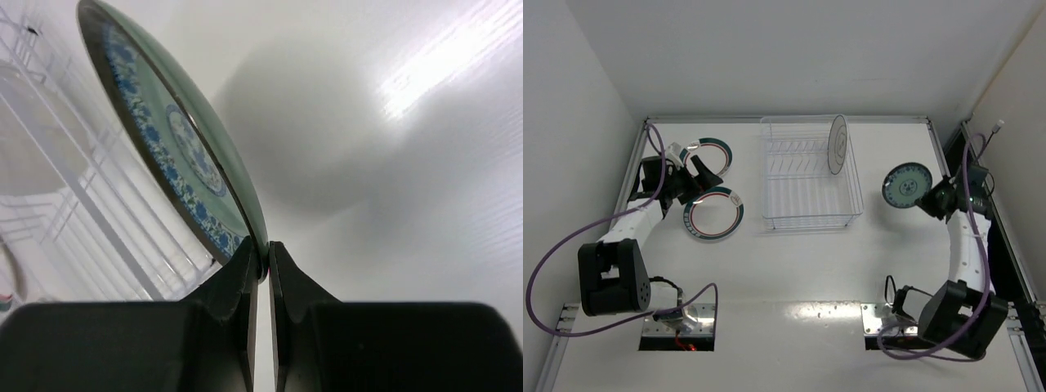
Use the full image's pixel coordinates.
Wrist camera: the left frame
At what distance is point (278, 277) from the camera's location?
0.316ft

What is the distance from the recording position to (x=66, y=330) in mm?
32

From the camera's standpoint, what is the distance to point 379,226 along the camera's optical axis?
27.6 cm

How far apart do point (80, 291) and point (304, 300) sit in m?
0.56

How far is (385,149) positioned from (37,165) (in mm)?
331

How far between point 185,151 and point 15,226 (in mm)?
544

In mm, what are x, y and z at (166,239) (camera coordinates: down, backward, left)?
(49, -398, 124)

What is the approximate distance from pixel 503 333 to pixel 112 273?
0.51 metres

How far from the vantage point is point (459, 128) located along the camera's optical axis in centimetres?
23.2

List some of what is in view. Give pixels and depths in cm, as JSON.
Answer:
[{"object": "plate", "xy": [176, 139], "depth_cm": 20.0}]

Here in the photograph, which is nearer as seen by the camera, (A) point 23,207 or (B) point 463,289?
(B) point 463,289

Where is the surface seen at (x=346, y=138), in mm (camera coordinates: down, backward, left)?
(-52, -269, -67)

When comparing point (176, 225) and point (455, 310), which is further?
point (176, 225)

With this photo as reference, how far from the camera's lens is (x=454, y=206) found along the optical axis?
0.810 ft

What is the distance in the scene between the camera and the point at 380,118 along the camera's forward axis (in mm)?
254

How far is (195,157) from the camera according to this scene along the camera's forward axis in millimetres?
197

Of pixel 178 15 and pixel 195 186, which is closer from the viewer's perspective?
pixel 195 186

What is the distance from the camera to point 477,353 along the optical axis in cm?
3.1
